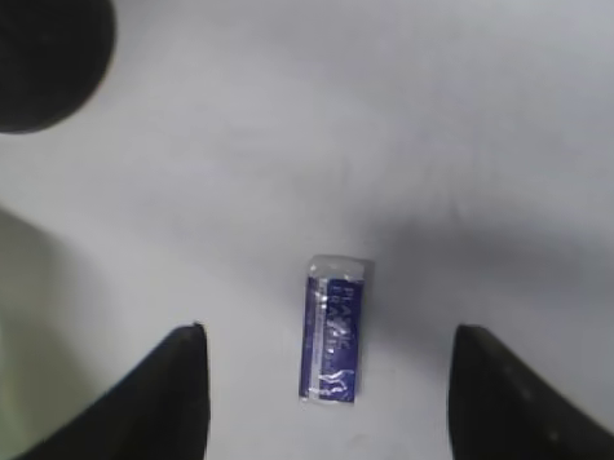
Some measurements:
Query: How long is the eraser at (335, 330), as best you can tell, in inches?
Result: 2 inches
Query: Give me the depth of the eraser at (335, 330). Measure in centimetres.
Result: 23 centimetres
